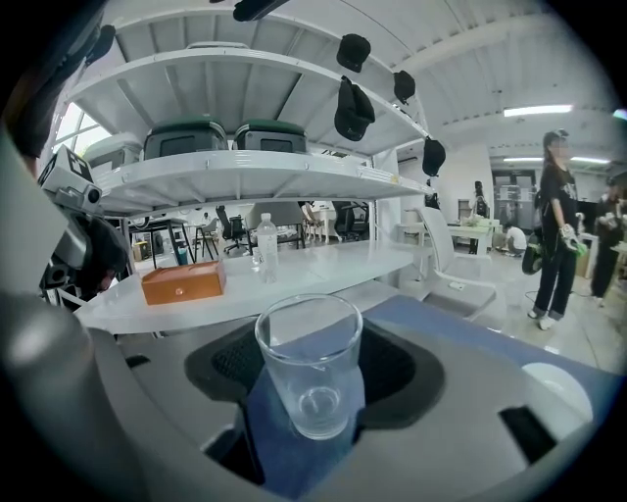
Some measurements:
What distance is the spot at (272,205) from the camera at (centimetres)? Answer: 106.6 cm
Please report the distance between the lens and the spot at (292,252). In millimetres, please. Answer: 950 mm
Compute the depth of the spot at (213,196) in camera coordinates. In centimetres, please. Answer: 69.1 cm
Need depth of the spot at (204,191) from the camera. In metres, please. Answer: 0.534 m
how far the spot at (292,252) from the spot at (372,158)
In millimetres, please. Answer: 1191 mm
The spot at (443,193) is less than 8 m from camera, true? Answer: yes
